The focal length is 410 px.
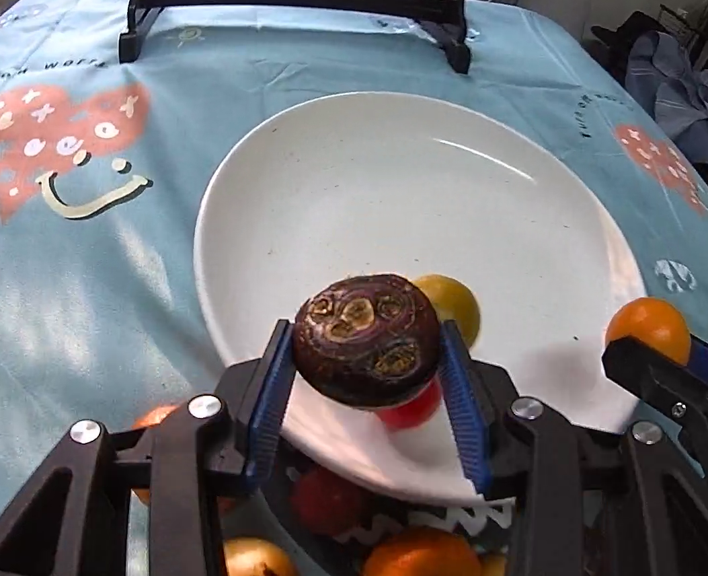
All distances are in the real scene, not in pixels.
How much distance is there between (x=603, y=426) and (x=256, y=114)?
293mm

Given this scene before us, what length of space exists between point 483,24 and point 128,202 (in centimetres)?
52.9

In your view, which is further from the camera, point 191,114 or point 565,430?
point 191,114

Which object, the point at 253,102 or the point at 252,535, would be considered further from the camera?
the point at 253,102

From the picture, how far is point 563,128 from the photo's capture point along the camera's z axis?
0.344m

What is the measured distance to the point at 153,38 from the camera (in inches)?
12.43

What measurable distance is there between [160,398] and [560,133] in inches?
15.09

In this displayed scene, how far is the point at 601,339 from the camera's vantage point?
214 mm

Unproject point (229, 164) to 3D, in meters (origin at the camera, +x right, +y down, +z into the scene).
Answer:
(-0.065, -0.062, 0.199)

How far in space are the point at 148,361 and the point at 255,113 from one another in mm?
192

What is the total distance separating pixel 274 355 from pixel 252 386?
0.013 meters

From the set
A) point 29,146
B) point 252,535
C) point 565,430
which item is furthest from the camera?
point 29,146

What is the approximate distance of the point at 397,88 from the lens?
1.095ft

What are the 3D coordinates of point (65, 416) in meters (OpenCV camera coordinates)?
(-0.129, 0.064, 0.148)

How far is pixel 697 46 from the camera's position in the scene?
901mm

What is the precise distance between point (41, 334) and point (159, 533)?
16.7 centimetres

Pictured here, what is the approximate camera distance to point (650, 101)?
794 mm

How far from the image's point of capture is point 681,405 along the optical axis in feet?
0.334

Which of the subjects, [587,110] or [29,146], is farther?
[587,110]

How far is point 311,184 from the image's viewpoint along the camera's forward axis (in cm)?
23.8

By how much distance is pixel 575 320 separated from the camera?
0.224 meters

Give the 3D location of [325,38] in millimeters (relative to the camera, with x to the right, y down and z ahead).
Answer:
(-30, -249, 361)

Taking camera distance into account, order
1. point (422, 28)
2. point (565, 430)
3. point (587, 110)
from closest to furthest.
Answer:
point (565, 430), point (587, 110), point (422, 28)
